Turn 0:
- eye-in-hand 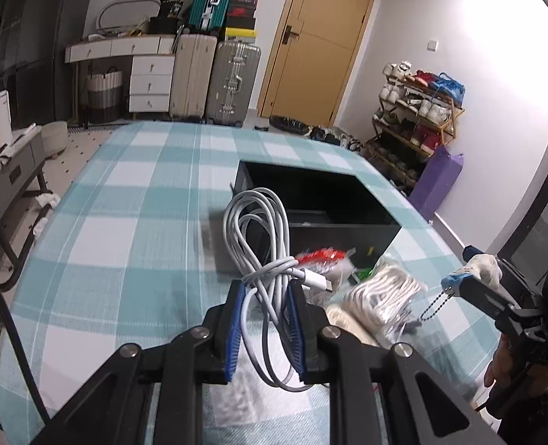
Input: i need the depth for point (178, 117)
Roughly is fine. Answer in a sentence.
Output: It's about 1700 millimetres away.
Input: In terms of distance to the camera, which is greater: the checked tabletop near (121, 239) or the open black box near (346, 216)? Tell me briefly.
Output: the open black box
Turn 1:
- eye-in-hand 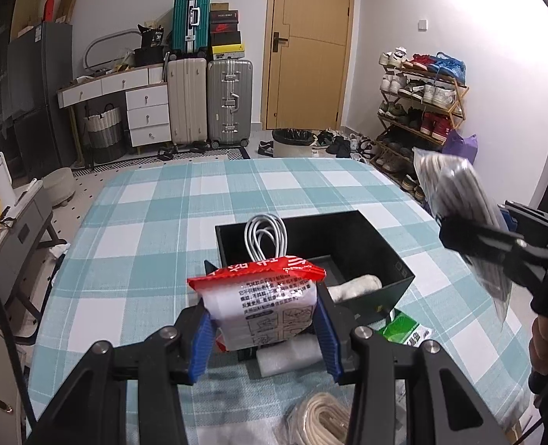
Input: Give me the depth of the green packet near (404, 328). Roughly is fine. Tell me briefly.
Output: Close to 211 millimetres.
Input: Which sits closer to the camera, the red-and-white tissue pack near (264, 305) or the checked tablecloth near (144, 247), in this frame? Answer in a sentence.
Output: The red-and-white tissue pack is closer to the camera.
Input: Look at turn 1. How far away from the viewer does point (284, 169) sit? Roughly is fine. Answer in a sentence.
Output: The depth is 543 millimetres.
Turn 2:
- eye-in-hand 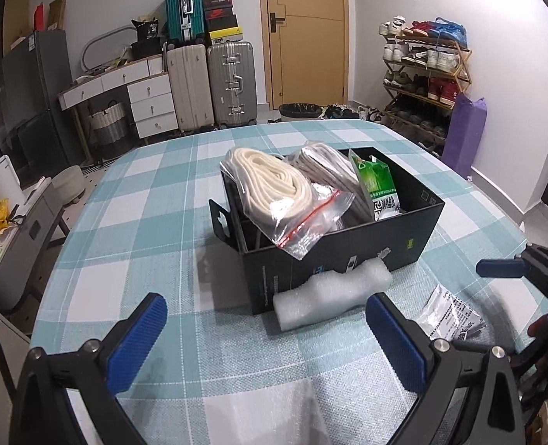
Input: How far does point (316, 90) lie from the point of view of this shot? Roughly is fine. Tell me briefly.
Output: 2234 millimetres.
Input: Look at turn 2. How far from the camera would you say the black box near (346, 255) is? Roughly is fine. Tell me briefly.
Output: Roughly 162 millimetres.
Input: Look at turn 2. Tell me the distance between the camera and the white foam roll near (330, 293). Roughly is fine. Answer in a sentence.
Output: That's 153 millimetres.
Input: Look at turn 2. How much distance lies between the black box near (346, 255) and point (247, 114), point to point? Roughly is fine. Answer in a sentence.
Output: I'd say 1857 millimetres.
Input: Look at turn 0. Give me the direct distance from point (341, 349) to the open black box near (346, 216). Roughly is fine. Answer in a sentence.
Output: They're about 292 millimetres apart.
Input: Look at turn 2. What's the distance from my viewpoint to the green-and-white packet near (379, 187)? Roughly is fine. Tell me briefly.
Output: Maybe 182 millimetres.
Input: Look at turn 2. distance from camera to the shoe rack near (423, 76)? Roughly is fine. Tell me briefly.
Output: 1170 millimetres or so.
